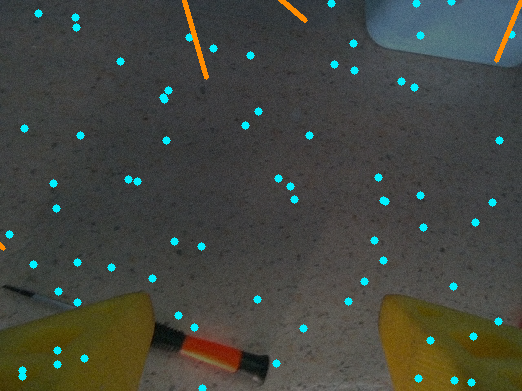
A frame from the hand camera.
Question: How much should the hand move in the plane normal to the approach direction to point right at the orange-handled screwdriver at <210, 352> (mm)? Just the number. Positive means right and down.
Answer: [-29, 80]

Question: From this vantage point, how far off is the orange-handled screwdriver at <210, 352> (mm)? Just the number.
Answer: 170

